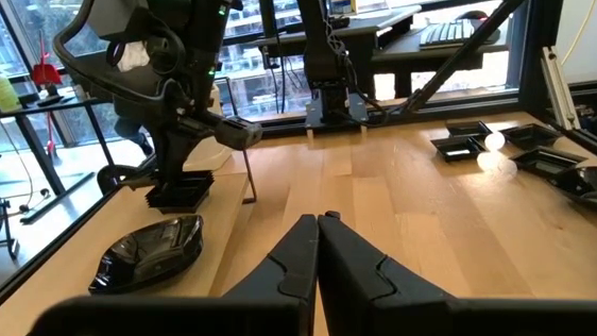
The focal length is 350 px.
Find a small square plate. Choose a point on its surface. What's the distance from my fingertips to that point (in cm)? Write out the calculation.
Where the fingertips would meet: at (317, 230), depth ≈ 11.0 cm
Small square plate: at (460, 147), depth ≈ 55.2 cm
Ahead = object depth - fingertip depth = 55.2 - 11.0 = 44.2 cm
Right of the fingertips ≈ 27.1 cm
Down from the fingertips ≈ -5.6 cm
Straight-line distance = √(ahead² + right² + down²) = √(44.2² + 27.1² + (-5.6)²) = 52.1 cm
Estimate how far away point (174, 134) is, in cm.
37.6
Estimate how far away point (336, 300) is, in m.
0.080
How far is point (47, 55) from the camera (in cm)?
337.4
